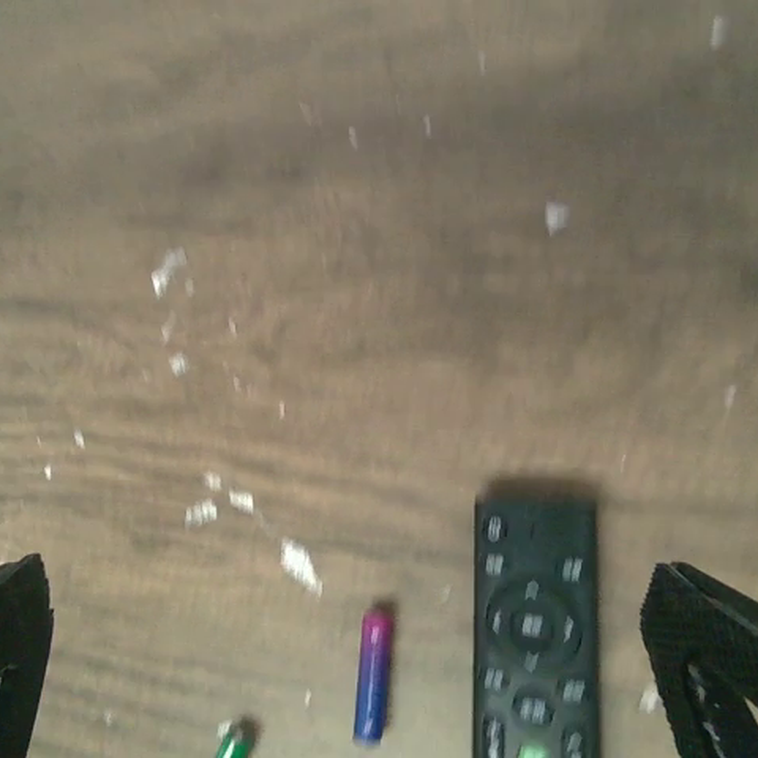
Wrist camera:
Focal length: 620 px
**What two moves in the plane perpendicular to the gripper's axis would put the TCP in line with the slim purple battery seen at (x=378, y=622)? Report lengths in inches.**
right 0.2 in, down 3.9 in

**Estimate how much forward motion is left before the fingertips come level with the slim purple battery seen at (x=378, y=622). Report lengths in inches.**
about 3.5 in

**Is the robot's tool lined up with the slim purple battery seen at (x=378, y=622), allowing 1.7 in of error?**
no

